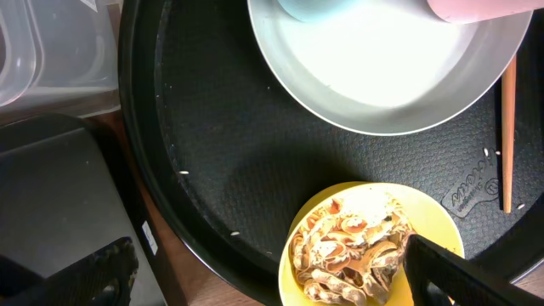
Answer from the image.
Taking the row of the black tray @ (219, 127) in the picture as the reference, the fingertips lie below it.
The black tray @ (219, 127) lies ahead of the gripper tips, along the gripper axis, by 11.9 cm.
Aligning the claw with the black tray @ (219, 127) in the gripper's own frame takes 3.8 cm left and 0.1 cm up.
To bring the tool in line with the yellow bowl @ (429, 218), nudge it right.
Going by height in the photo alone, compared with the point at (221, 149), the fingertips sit lower.
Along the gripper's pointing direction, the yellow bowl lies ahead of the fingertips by 7.8 cm.
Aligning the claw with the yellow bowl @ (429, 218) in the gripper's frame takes 10.8 cm right and 4.9 cm down.
